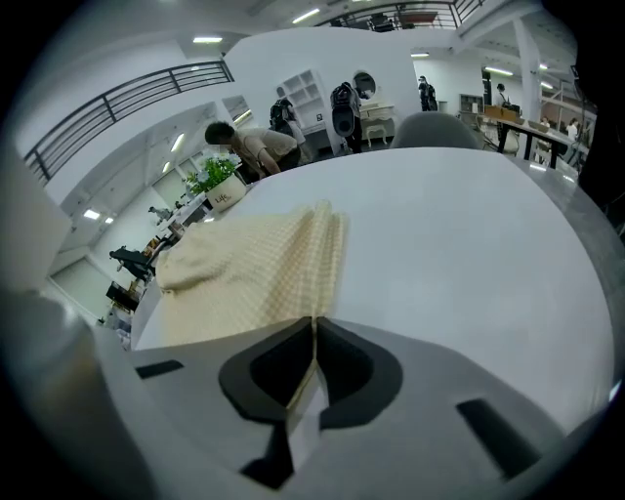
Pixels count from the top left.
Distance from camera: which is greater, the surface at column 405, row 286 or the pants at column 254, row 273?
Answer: the pants at column 254, row 273
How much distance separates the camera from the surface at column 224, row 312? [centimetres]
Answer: ~14 centimetres
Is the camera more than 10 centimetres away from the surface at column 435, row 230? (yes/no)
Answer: yes
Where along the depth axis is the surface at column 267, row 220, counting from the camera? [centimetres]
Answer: ~21 centimetres
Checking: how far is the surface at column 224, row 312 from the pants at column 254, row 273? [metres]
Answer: ~0.06 metres
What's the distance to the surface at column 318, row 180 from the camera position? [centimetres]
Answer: ~33 centimetres
